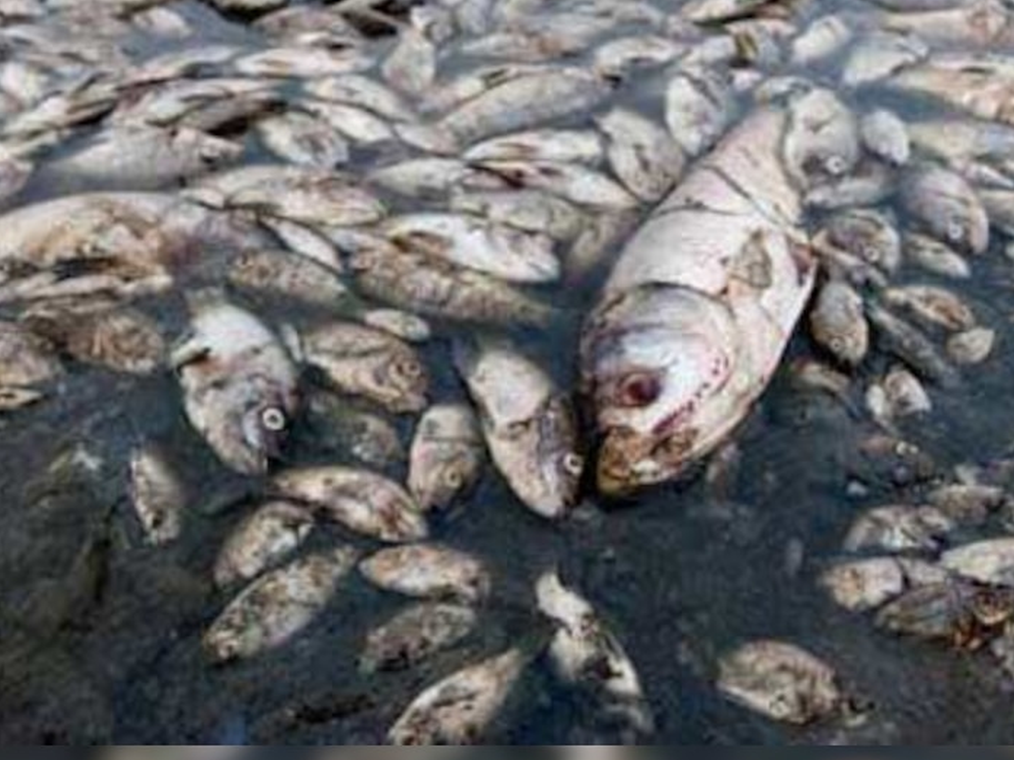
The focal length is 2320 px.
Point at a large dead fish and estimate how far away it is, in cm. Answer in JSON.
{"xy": [697, 309], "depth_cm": 149.7}
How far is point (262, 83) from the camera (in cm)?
185.2
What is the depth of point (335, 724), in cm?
125.3
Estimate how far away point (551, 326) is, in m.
1.53
